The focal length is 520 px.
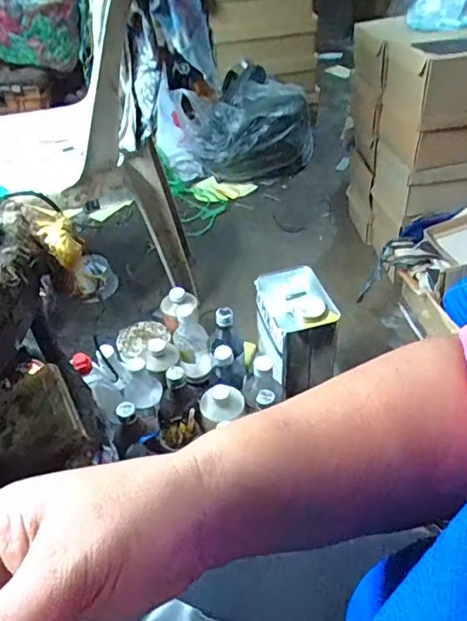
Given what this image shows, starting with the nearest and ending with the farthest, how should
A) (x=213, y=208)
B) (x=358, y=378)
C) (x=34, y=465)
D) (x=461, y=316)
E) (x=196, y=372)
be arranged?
(x=358, y=378) < (x=34, y=465) < (x=461, y=316) < (x=196, y=372) < (x=213, y=208)

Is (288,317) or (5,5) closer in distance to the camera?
(288,317)

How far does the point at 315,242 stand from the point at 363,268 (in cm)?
14.7

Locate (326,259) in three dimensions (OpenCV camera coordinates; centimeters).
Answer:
(24.5, -13.5, 137.1)

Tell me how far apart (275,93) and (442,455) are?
1.457 metres

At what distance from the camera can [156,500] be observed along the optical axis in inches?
7.86

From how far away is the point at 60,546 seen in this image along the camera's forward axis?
0.592 ft

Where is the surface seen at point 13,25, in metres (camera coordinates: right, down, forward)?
(-0.620, -0.806, 1.478)

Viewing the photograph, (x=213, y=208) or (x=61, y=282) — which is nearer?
(x=61, y=282)

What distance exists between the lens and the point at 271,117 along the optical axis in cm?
155.3

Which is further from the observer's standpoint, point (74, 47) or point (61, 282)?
point (74, 47)

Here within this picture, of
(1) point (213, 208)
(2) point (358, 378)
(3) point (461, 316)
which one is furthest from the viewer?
(1) point (213, 208)

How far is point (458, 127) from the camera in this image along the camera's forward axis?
992 millimetres

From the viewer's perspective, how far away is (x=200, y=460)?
0.726ft

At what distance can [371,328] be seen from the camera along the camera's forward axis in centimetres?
114.6

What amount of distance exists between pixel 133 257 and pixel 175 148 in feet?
1.229

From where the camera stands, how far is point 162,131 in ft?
5.163

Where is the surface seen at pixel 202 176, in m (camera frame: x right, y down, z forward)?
(-0.096, -0.421, 1.638)

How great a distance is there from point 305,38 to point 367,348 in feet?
3.379

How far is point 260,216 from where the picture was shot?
1.497 metres

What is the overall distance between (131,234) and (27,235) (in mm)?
996

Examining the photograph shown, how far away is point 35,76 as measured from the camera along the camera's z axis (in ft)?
5.272

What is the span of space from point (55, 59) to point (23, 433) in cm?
139.1
